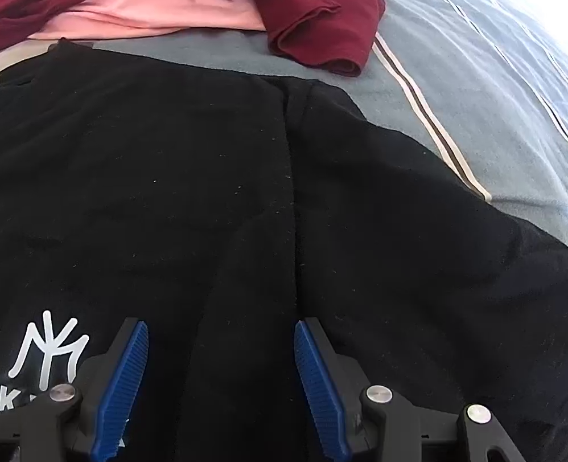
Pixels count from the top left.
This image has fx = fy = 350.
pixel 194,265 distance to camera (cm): 13.8
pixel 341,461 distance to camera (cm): 6.4
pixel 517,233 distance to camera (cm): 15.7
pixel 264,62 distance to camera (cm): 23.0
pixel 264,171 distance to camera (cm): 16.5
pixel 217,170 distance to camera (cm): 16.5
